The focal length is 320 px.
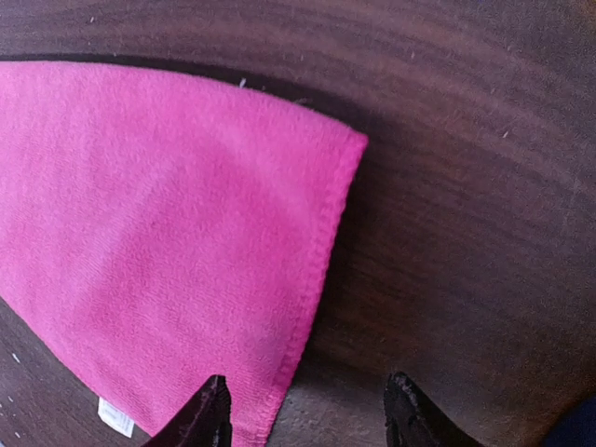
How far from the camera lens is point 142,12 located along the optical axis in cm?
11.2

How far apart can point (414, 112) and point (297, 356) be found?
0.09 metres

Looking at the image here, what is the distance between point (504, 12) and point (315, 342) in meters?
0.15

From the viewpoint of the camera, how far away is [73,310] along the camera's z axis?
4.49 inches

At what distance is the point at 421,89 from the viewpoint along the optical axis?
0.10 m

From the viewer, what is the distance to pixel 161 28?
0.11 m

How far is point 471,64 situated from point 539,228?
0.06 metres

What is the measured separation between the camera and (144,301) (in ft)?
0.35

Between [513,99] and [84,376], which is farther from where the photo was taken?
[84,376]

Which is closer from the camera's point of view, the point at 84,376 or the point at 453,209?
the point at 453,209

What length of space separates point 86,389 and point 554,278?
0.753 feet

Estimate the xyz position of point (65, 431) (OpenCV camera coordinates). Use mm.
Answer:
(-161, 143, 139)

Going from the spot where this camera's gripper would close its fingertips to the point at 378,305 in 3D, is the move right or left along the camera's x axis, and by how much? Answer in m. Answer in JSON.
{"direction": "right", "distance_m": 0.024}

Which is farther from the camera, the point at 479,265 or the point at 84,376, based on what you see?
the point at 84,376

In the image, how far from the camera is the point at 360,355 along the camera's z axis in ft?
0.34

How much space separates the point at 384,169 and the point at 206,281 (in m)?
0.07

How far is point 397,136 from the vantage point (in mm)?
98

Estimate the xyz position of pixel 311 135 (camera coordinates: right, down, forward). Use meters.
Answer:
(0.002, -0.024, 0.086)

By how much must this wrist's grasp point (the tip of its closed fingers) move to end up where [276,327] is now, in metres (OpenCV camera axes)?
(-0.010, -0.020, 0.006)

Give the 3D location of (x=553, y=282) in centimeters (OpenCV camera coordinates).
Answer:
(9.4, 2.3, 9.1)

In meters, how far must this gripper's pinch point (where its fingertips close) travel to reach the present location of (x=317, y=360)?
0.02

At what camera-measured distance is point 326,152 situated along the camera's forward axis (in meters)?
0.09

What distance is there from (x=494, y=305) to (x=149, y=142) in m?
0.14

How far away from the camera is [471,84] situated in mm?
92

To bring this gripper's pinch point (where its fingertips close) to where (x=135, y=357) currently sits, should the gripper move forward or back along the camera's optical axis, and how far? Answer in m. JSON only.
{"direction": "forward", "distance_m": 0.018}
